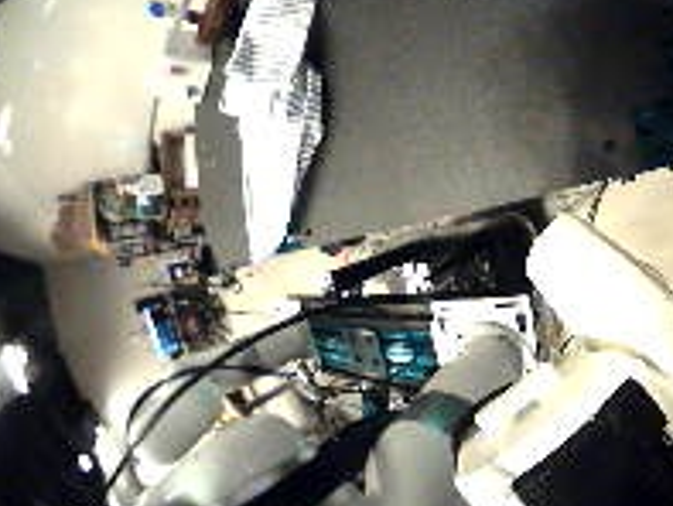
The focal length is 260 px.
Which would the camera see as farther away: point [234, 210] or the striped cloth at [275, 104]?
point [234, 210]
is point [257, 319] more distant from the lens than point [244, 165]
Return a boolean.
true
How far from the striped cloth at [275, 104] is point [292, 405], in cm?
328.6 centimetres
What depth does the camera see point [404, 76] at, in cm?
21.9 centimetres
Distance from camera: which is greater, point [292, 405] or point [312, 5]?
point [292, 405]
